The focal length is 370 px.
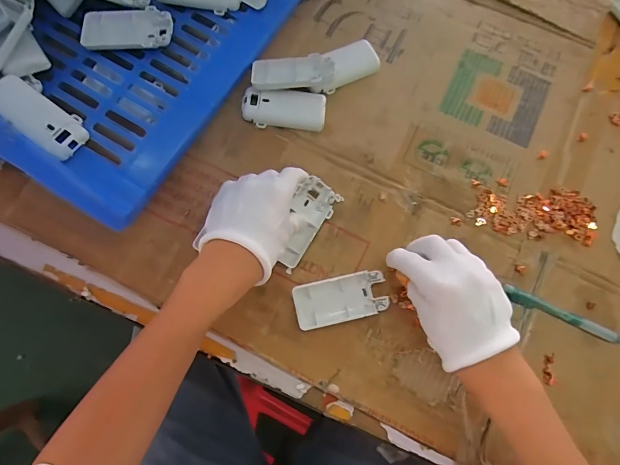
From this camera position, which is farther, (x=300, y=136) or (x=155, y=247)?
(x=300, y=136)

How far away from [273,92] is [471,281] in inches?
11.39

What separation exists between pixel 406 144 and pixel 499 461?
0.34m

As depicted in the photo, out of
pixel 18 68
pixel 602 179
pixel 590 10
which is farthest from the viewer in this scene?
pixel 590 10

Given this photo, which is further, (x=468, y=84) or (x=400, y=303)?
(x=468, y=84)

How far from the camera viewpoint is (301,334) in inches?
15.25

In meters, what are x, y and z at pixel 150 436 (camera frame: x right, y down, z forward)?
(-0.133, 0.170, 0.311)

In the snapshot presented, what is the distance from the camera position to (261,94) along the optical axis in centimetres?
42.1

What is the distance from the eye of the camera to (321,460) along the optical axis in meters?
0.48

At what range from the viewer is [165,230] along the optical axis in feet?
1.32

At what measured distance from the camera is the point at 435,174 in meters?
0.43

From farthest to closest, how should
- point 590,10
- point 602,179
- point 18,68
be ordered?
point 590,10 > point 602,179 > point 18,68

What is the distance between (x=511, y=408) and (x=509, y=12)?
0.48 meters

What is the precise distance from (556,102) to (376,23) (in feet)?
0.80

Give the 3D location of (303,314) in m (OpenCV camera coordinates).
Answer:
(-0.007, 0.084, 0.381)

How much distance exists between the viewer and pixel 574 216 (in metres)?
0.41

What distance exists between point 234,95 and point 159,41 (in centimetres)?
9.3

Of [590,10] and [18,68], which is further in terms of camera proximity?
[590,10]

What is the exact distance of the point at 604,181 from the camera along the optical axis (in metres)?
0.43

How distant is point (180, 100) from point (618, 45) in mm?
547

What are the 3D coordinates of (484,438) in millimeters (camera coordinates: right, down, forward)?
(172, 203, 366)

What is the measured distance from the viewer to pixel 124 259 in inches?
15.21

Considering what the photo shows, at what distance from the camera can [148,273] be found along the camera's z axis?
15.27 inches
